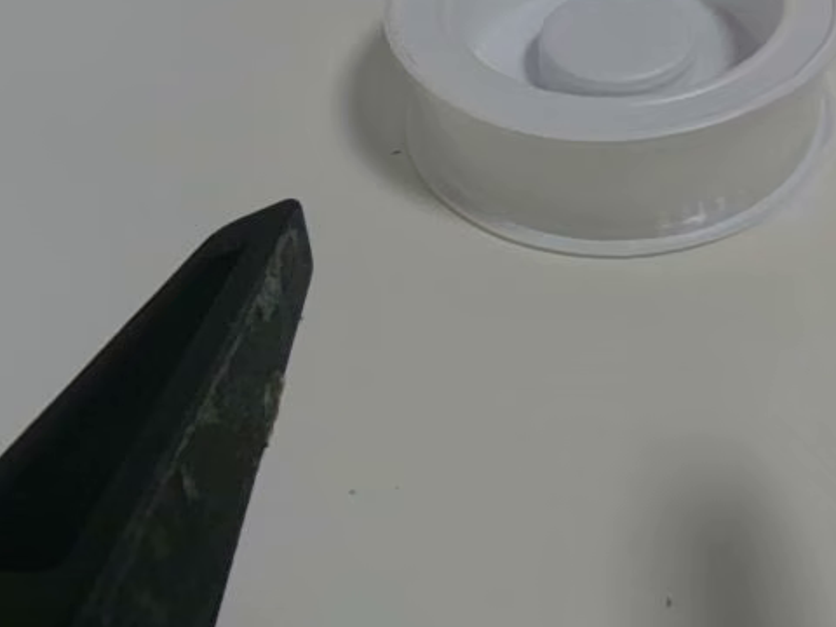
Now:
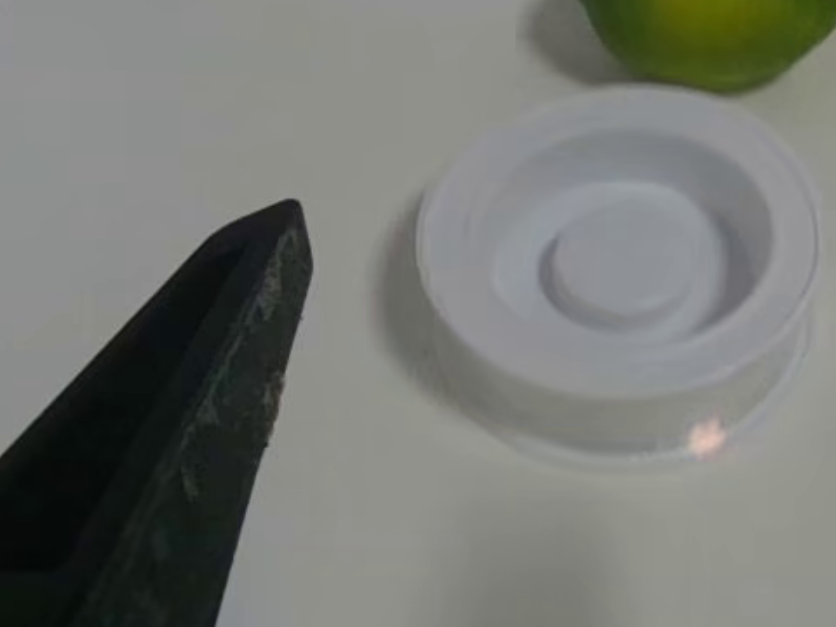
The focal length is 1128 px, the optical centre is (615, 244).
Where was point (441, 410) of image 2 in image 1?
[412, 205]
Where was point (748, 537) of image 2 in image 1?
[765, 318]
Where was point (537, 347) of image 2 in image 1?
[518, 102]
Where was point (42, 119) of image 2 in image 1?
out of view
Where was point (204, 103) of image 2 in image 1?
out of view
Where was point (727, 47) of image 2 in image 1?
out of view
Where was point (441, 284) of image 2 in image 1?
[410, 49]
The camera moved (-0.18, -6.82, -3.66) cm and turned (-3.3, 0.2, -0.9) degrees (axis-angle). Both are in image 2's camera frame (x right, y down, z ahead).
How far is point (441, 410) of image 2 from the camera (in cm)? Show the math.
Same point in image 1: (412, 205)
Lens distortion: small
Corrected for the turn = (412, 205) rotated by (3.3, -0.2, 0.9) degrees = (408, 136)
Disparity in y = 136 − 410 = -274 px
Pixels from centre = 136 − 244 = -108 px
Depth = (focal length × move down − pixels from centre × move ahead) / disparity = (1128 × (-6.82) − (-108) × (-3.66)) / (-274) = (-7692.96 − 395.28) / (-274) = -8088.24 / (-274) = 29.5 cm
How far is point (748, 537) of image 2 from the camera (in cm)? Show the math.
Same point in image 1: (765, 318)
Lens distortion: small
Corrected for the turn = (765, 318) rotated by (3.3, -0.2, 0.9) degrees = (760, 255)
Disparity in y = 255 − 537 = -282 px
Pixels from centre = 255 − 244 = 11 px
Depth = (focal length × move down − pixels from centre × move ahead) / disparity = (1128 × (-6.82) − 11 × (-3.66)) / (-282) = (-7692.96 − (-40.26)) / (-282) = -7652.7 / (-282) = 27.1 cm
